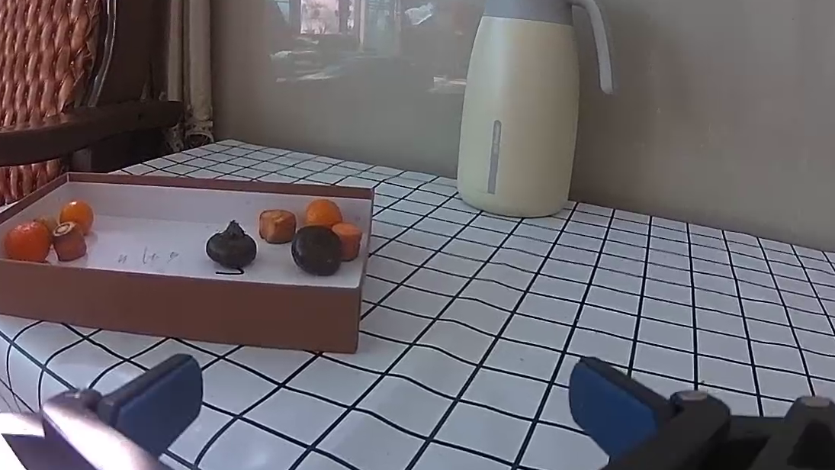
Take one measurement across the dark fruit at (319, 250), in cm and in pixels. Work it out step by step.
Physical size ≈ 4.1 cm
Edge pixels: (291, 250), (342, 250)
Apparent size = 342 - 291 = 51 px
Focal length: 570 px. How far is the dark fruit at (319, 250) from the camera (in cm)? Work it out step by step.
Depth = focal length · physical size / apparent size = 570 · 4.1 / 51 = 45.8 cm
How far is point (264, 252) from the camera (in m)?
0.494
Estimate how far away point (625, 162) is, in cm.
67.4
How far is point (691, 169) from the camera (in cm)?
63.6
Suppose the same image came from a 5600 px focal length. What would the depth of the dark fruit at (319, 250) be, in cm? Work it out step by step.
Depth = focal length · physical size / apparent size = 5600 · 4.1 / 51 = 450.2 cm
